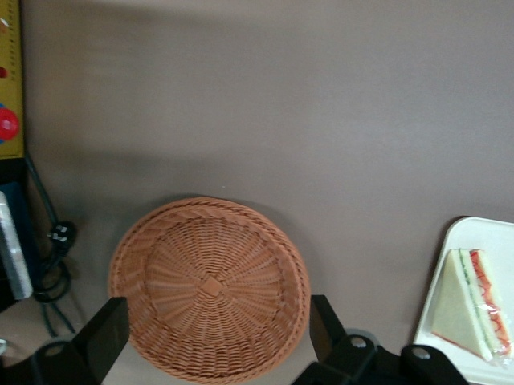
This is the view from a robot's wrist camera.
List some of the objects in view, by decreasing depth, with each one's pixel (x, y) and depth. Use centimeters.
1. brown wicker basket: [215, 292]; 48.7 cm
2. white tray: [496, 238]; 45.4 cm
3. wrapped sandwich: [468, 314]; 40.6 cm

